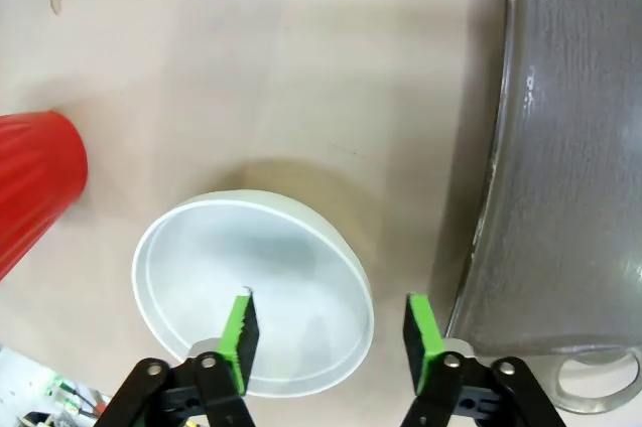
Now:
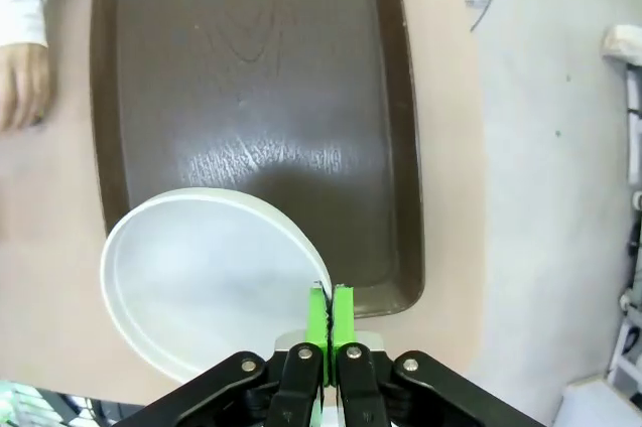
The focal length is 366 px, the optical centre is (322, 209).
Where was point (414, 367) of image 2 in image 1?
on the gripper
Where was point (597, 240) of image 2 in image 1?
out of view
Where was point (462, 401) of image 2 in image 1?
on the gripper
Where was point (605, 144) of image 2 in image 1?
out of view
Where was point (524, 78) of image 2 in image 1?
out of view
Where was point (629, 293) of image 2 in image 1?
out of view
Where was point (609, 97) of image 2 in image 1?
out of view
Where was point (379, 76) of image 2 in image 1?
out of view
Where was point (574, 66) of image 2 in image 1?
out of view
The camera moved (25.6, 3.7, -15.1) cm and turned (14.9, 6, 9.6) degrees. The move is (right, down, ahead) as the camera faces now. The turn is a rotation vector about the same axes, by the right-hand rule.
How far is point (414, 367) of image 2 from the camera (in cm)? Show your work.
Match in image 1: it moves with the camera, so can't triangulate
Depth by eye ~ 10.0 cm
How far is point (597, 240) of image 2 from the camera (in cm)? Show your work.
Match in image 1: out of view, so can't triangulate
Depth by eye ~ 136.4 cm
